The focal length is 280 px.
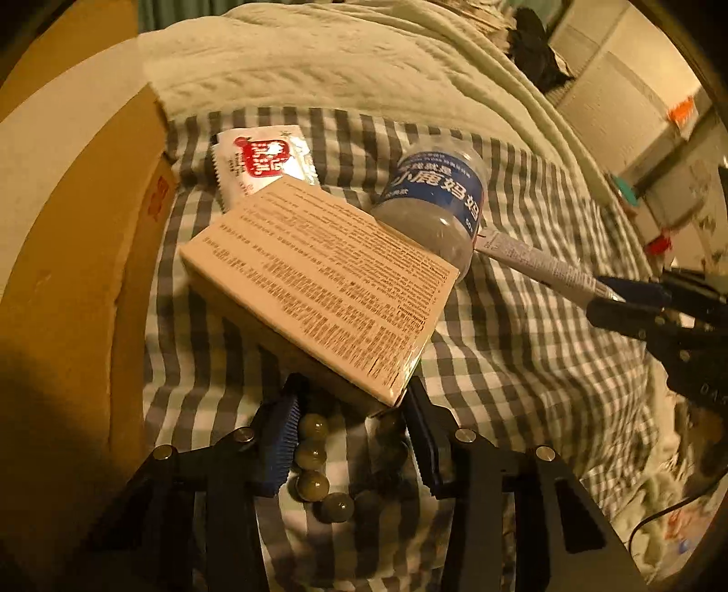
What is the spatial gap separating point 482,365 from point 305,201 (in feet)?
0.406

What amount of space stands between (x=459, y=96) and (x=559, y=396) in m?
0.280

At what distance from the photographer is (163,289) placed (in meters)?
0.118

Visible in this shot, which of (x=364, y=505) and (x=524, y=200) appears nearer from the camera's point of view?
(x=364, y=505)

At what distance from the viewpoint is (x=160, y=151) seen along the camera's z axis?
0.099 meters

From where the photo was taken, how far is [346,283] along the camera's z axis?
0.327 ft

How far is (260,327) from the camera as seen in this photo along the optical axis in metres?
0.093

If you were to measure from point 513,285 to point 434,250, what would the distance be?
0.093 m

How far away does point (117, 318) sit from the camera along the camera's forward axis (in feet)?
0.255

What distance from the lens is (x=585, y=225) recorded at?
0.205 meters

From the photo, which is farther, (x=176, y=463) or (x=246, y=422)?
(x=246, y=422)

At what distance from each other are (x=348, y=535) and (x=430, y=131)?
0.811 feet

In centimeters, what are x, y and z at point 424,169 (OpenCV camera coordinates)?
(3.5, -7.2, 12.5)

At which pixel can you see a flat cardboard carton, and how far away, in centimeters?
(318, 283), 9.7 centimeters

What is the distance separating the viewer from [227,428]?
94mm

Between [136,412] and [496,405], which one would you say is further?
[496,405]

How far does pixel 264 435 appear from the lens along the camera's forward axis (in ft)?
0.253

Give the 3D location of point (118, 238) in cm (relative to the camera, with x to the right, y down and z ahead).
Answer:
(-8.5, -2.7, 7.2)

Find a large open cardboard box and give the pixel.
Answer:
(68,227)
